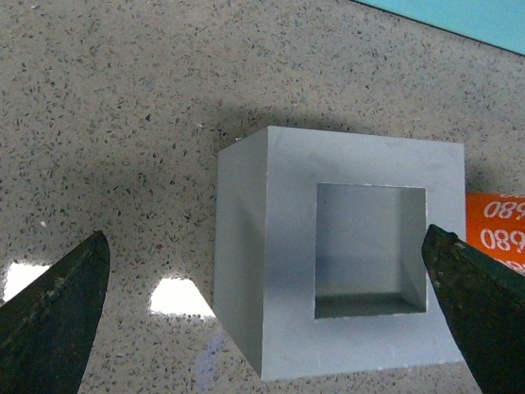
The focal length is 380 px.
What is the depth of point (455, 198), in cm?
15.6
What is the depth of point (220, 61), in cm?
21.6
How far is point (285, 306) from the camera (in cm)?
13.2
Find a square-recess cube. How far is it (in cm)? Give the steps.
Pixel: (324, 292)
Edge pixels: (336, 372), (342, 133)
Span in the image = sqrt((342 - 336)^2 + (372 - 133)^2) = 239 px
Actual span ≈ 8.8 cm
Depth = focal length * actual span / span in the image = 380 * 8.8 / 239 = 14.0 cm
